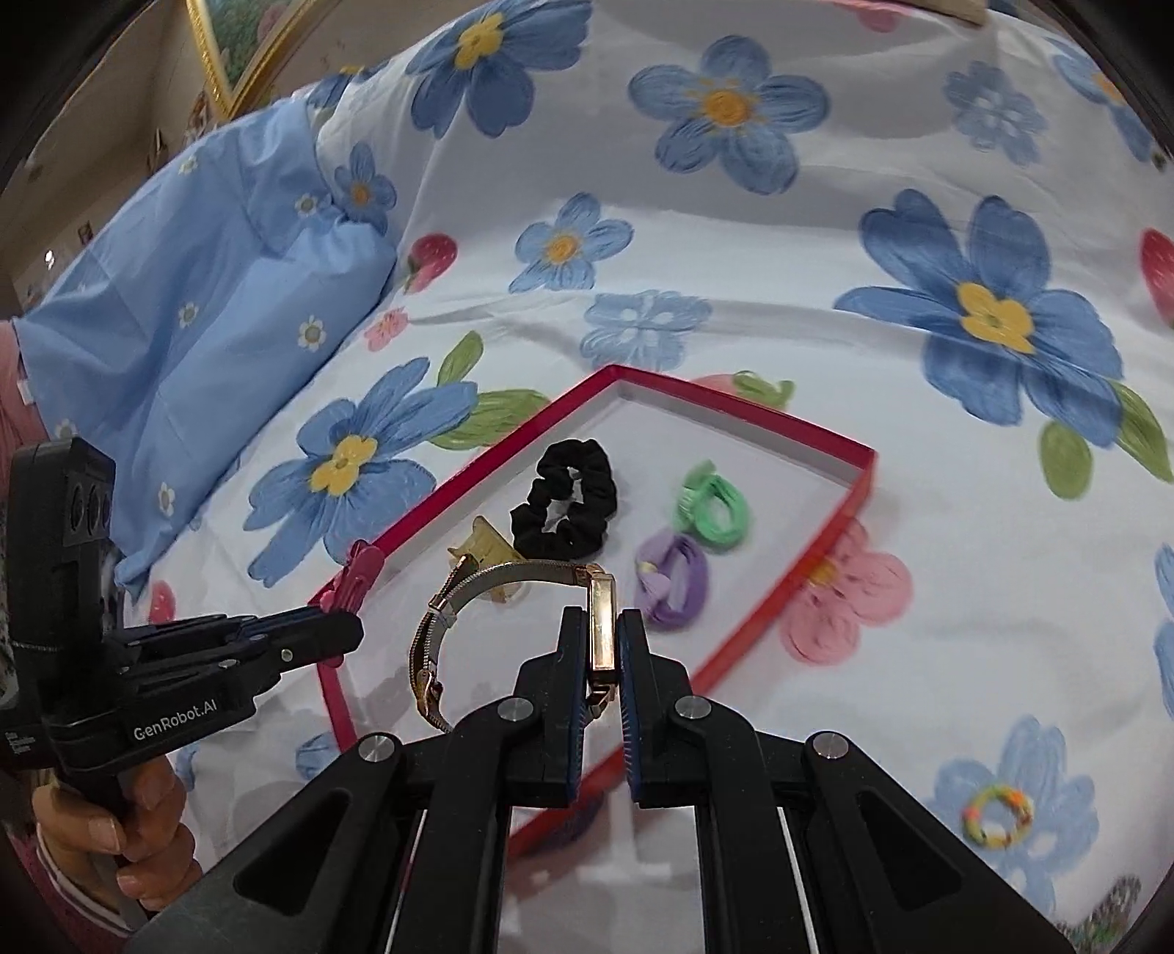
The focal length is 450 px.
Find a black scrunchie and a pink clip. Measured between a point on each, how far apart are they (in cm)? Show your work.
Black scrunchie: pixel (577, 538), depth ~ 24.1 cm
Pink clip: pixel (348, 588), depth ~ 17.6 cm
Gap across the image ~ 10.1 cm
Depth gap = 24.1 - 17.6 = 6.5 cm
Total distance = sqrt(gap across the image**2 + depth gap**2) = sqrt(10.1**2 + 6.5**2) = 12.0 cm
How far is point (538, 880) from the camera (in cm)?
13.3
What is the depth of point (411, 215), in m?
0.527
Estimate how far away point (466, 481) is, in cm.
30.6
